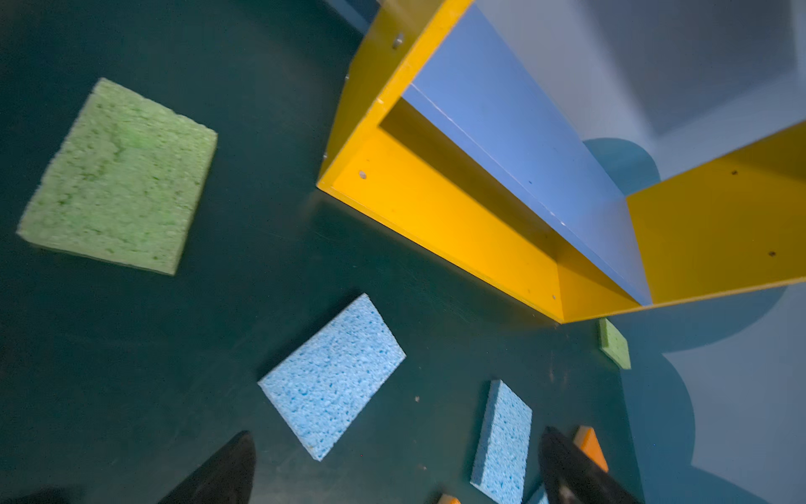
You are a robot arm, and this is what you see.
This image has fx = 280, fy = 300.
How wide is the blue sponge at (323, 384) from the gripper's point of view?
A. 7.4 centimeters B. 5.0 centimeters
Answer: A.
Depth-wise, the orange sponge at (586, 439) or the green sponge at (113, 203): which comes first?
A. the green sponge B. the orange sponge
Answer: A.
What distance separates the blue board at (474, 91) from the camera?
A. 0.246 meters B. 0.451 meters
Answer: A.
